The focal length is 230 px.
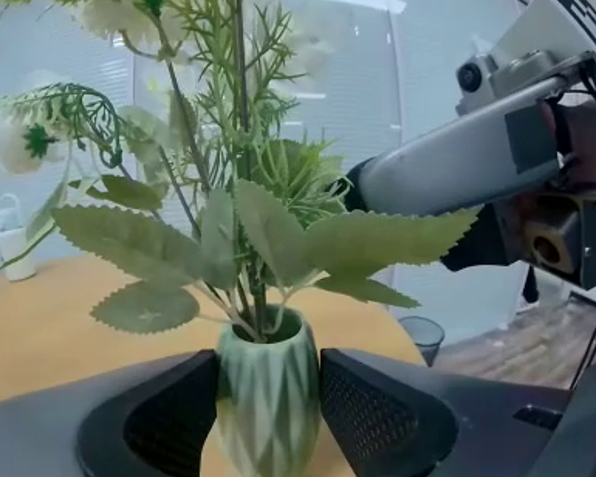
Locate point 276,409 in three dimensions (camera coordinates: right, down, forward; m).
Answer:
(-0.007, 0.066, 0.079)

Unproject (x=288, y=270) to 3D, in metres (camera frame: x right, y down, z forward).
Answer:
(-0.003, 0.011, 0.079)

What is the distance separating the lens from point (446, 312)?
1.170m

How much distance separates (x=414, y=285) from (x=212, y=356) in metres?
1.176

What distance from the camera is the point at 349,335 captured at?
0.919 ft

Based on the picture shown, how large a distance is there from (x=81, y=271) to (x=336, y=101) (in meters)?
1.004

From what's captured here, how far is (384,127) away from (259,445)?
3.405ft

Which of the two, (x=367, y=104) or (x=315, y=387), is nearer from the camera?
(x=315, y=387)

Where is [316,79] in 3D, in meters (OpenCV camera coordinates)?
(0.085, -0.598, 0.793)

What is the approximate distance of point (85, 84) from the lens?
60.9cm

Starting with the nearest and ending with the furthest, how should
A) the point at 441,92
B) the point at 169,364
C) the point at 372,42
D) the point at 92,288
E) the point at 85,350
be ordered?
the point at 169,364
the point at 85,350
the point at 92,288
the point at 372,42
the point at 441,92

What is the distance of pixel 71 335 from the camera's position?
0.219 metres

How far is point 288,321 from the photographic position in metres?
0.099

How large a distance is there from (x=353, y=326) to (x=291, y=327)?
8.94 inches

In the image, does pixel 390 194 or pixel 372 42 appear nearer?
pixel 390 194

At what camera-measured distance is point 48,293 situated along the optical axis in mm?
309

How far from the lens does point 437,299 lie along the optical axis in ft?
3.723

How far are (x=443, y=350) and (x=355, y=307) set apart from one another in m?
1.337

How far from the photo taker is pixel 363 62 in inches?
32.04

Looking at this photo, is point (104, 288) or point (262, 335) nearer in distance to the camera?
point (262, 335)

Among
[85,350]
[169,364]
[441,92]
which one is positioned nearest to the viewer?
[169,364]

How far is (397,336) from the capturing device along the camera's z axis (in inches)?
10.75

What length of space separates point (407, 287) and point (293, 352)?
114.3 centimetres
